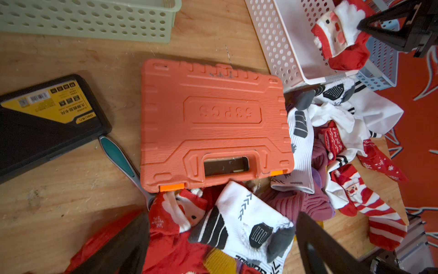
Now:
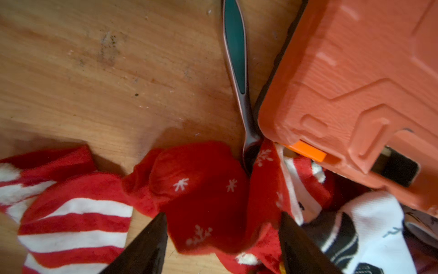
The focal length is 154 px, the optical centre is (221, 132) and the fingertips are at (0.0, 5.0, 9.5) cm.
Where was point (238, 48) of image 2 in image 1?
[118, 156]
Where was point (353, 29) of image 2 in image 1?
[156, 133]
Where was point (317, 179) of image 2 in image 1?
[198, 195]
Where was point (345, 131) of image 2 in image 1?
[181, 169]
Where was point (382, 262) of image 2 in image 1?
[259, 218]
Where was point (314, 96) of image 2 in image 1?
[154, 165]
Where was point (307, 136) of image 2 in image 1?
[161, 183]
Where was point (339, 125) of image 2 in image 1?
[176, 169]
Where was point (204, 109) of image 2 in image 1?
[115, 197]
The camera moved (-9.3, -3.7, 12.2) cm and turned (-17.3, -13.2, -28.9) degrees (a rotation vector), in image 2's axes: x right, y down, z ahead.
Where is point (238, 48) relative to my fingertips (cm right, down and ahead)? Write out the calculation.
Same point in image 1: (118, 156)
Lens distortion: small
Corrected for the turn = (118, 156) rotated by (17.3, 13.2, 28.9) degrees = (171, 70)
Disparity in x = 171 − 238 = -67 px
Pixels from centre = 171 − 221 = -50 px
Depth = (focal length × move right − pixels from centre × move ahead) ÷ disparity = (154 × (-9.3) − (-50) × 12.2) ÷ (-67) = (-1432.2 − (-610)) ÷ (-67) = -822.2 ÷ (-67) = 12.3 cm
Right of the camera ≈ 1.3 cm
Down from the camera ≈ -6.4 cm
Offset = (right, down, depth) − fingertips = (1.3, -6.4, 12.3) − (0.0, 5.0, 9.5) = (1.3, -11.4, 2.8) cm
Between the fingers? no
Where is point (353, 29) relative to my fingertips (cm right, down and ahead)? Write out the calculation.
Same point in image 1: (156, 133)
Lens distortion: small
Corrected for the turn = (156, 133) rotated by (17.3, 13.2, 28.9) degrees = (210, 65)
Disparity in x = 210 − 353 = -143 px
Pixels from centre = 210 − 221 = -11 px
Depth = (focal length × move right − pixels from centre × move ahead) ÷ disparity = (154 × (-9.3) − (-11) × 12.2) ÷ (-143) = (-1432.2 − (-134.2)) ÷ (-143) = -1298 ÷ (-143) = 9.1 cm
Right of the camera ≈ 7.8 cm
Down from the camera ≈ -5.7 cm
Offset = (right, down, depth) − fingertips = (7.8, -5.7, 9.1) − (0.0, 5.0, 9.5) = (7.8, -10.7, -0.4) cm
Between the fingers? no
